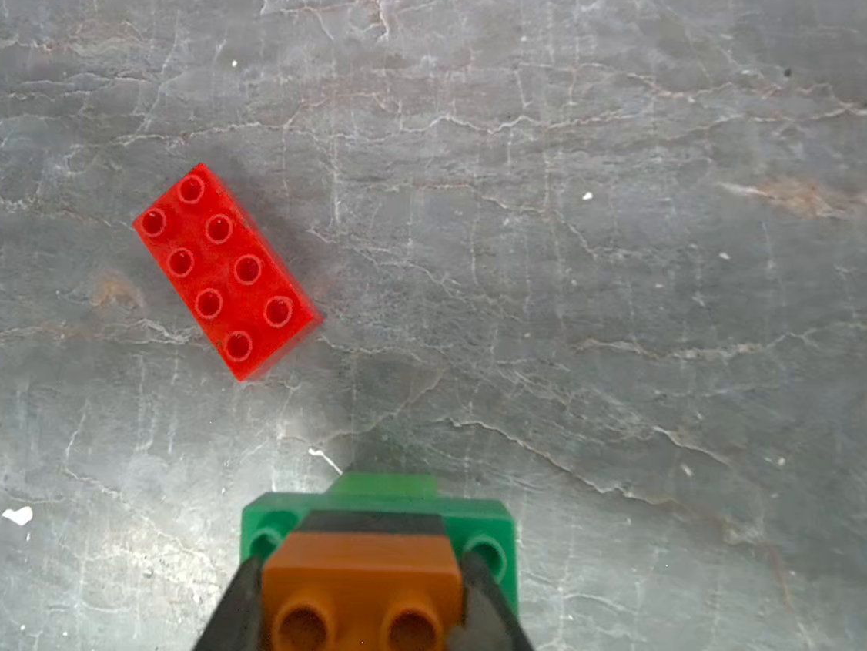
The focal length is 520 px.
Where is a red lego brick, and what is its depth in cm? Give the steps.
Pixel: (245, 298)
Edge pixels: (166, 192), (283, 353)
Size in pixels = √((283 - 166)² + (353 - 192)²) = 199 px
True size ≈ 6.5 cm
Depth = focal length × true size / size in pixels = 520 × 6.5 / 199 = 17.0 cm
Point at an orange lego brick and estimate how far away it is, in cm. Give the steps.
Pixel: (363, 597)
Edge pixels: (269, 640), (445, 640)
Size in pixels = 445 - 269 = 176 px
True size ≈ 2.6 cm
Depth = focal length × true size / size in pixels = 520 × 2.6 / 176 = 7.7 cm
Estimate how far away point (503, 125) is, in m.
0.18
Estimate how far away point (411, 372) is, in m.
0.18
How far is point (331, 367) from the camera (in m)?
0.18
